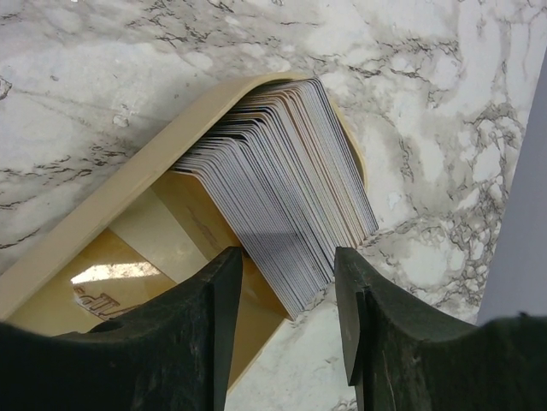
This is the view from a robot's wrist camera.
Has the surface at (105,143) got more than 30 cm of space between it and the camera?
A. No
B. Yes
A
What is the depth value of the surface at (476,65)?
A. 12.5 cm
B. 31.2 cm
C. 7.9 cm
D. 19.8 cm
B
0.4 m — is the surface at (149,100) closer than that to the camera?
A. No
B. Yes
B
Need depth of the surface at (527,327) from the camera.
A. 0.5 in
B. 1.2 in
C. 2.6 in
B
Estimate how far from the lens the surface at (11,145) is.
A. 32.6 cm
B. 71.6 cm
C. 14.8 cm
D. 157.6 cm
C
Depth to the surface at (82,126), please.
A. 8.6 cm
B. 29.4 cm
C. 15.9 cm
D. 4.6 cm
C
